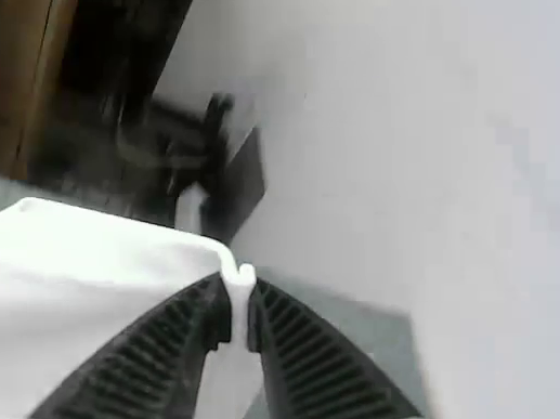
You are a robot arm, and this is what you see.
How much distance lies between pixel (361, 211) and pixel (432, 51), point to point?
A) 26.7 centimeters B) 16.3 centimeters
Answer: A) 26.7 centimeters
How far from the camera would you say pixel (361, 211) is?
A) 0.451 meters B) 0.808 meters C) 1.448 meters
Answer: B) 0.808 meters
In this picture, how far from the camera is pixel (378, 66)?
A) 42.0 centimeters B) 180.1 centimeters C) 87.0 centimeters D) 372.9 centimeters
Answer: C) 87.0 centimeters
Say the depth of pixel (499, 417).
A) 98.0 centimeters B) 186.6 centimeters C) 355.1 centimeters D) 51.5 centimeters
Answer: D) 51.5 centimeters
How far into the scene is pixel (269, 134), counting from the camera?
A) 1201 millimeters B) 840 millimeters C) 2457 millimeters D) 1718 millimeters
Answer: A) 1201 millimeters
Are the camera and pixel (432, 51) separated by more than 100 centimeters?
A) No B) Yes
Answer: A) No
